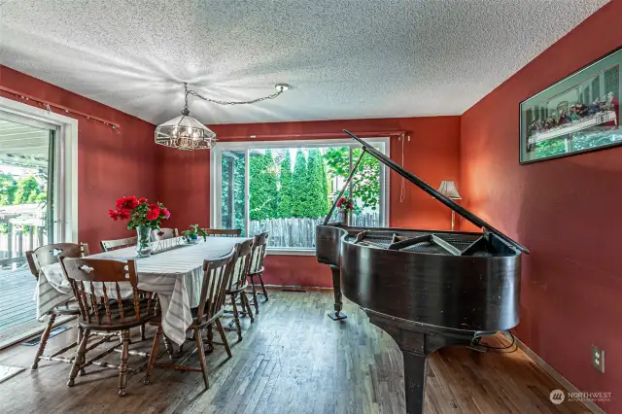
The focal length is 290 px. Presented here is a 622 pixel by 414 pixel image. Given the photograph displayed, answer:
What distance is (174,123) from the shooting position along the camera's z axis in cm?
271

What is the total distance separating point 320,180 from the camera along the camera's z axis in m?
4.32

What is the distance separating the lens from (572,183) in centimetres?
197

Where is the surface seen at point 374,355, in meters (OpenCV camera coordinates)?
(0.51, 1.20, 2.38)

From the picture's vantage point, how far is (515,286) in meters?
1.36

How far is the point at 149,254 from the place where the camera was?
2463 mm

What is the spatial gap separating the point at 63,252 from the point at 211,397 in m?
1.71

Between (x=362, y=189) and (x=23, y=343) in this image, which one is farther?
(x=362, y=189)

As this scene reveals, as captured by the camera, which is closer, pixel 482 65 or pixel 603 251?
pixel 603 251

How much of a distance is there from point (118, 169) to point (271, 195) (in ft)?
6.57

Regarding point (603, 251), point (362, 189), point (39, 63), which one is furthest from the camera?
point (362, 189)

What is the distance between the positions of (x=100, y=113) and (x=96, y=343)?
2.62m

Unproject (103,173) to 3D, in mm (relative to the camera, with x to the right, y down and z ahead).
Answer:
(-2484, -401, 3531)

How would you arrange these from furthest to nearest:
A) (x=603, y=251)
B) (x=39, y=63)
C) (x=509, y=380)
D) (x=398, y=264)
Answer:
(x=39, y=63), (x=509, y=380), (x=603, y=251), (x=398, y=264)

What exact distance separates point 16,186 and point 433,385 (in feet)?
12.8

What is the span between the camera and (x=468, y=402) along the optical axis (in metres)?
1.82

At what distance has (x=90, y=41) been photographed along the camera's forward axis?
7.06ft

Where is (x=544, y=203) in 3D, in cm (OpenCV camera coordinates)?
(178, -3, 225)

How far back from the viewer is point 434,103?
3.52 meters

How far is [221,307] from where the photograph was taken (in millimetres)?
2234

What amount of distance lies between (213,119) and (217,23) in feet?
7.86

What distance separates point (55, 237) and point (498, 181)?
4595 millimetres

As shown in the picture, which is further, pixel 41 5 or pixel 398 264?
pixel 41 5
